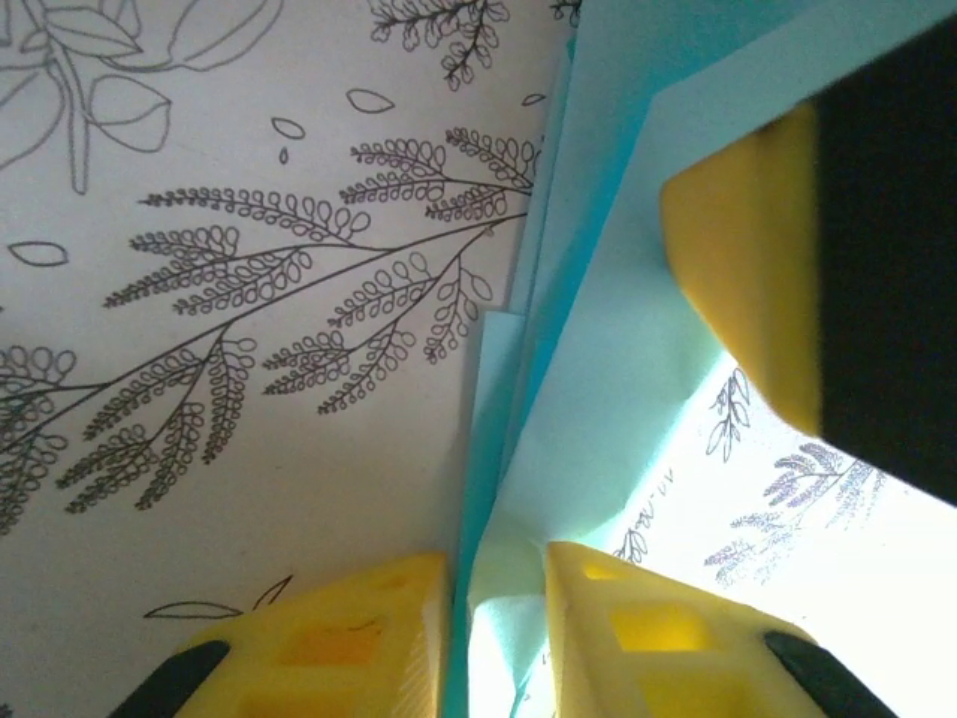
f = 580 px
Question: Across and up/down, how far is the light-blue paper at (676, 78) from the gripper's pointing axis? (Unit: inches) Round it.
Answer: 1 in right and 3 in up

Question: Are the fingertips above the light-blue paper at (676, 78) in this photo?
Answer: No

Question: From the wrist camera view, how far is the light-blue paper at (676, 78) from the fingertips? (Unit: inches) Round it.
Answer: About 4 in

